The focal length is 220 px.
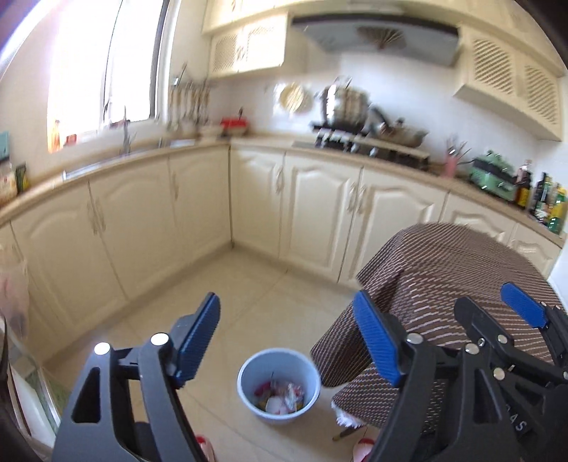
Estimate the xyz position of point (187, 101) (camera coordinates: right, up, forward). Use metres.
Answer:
(-0.779, 1.078, 1.370)

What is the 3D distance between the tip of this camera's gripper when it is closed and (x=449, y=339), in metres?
0.223

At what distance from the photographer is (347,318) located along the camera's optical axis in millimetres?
440

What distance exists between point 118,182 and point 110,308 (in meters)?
0.634

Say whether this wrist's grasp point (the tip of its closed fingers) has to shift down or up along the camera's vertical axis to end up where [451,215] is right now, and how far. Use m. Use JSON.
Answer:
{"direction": "up", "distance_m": 0.126}

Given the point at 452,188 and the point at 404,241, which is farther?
the point at 452,188

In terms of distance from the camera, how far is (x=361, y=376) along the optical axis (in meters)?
0.340

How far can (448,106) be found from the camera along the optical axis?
2.934 feet

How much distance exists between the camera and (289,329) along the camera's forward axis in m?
1.024

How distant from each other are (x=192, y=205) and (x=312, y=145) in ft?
2.463

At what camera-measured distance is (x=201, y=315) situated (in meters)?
0.093

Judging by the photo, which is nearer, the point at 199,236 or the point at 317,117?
the point at 199,236

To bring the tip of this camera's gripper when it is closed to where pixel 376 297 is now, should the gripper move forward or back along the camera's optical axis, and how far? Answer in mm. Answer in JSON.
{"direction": "forward", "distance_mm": 233}

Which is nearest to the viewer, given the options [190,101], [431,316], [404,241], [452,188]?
[431,316]

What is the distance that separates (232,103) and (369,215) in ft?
5.430

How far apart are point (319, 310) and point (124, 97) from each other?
1941 mm

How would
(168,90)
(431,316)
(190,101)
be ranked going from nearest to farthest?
(431,316) → (168,90) → (190,101)

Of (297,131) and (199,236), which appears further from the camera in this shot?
(297,131)

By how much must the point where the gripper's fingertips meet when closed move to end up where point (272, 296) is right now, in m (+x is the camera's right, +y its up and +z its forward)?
(-0.074, -0.304, 1.089)

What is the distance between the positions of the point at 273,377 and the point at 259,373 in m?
0.073

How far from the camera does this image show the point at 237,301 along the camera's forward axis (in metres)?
1.160

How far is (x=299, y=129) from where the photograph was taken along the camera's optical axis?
153.4cm

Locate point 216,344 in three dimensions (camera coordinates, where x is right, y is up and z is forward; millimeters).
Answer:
(-325, -499, 896)

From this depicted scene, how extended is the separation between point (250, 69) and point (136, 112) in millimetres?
897

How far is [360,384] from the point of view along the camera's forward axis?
0.328 meters

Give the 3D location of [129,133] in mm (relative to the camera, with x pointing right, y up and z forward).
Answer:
(-1073, 708, 1085)

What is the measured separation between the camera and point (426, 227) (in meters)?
0.461
